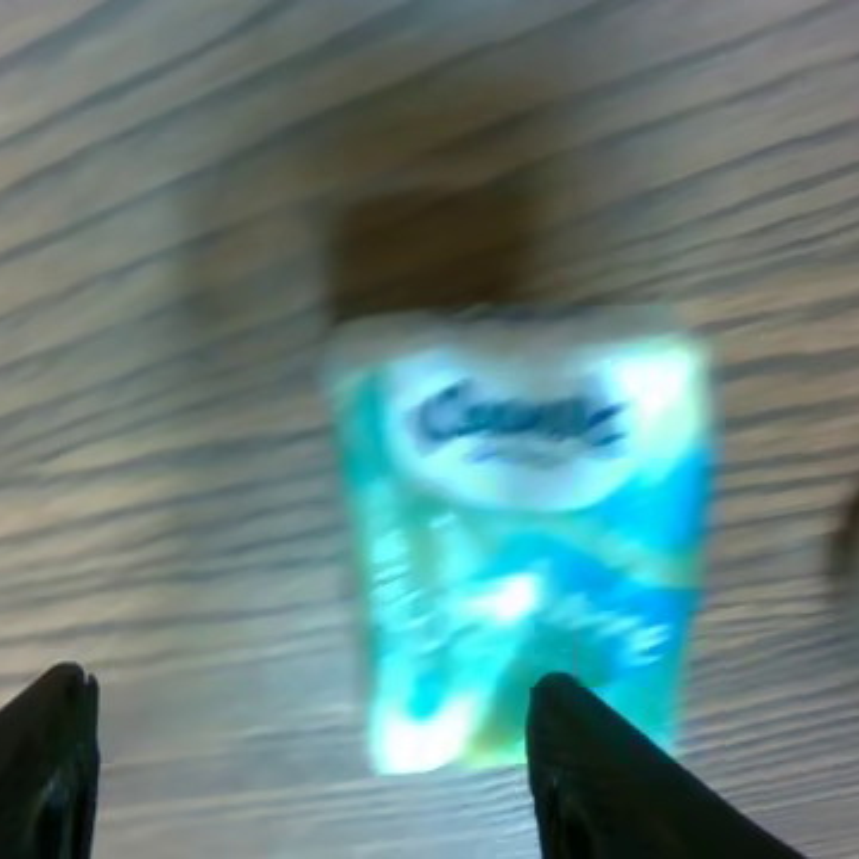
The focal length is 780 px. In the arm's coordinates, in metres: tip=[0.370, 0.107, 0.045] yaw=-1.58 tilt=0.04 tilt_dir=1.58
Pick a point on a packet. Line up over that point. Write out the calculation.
Packet: at (521, 549)
Going straight down, the gripper lands at: (343, 581)
Gap right in the picture ≈ 0.026 m
Gap up in the picture ≈ 0.009 m
Picture right, in the arm's axes = (cos(yaw), sin(yaw)) = (cos(-1.58), sin(-1.58)) = (-0.009, -1.000)
Picture up, in the arm's axes = (-sin(yaw), cos(yaw)) = (1.000, -0.009)
Move = gap right × picture right + gap up × picture up = 0.026 × (-0.009, -1.000) + 0.009 × (1.000, -0.009) = (0.009, -0.026) m
Goal = tip + move = (0.370, 0.107) + (0.009, -0.026) = (0.379, 0.081) m
Distance to move = √(0.009² + (-0.026)²) = 0.028 m
Already lined up (within 0.02 m)? 0.028 ≥ 0.02, so no
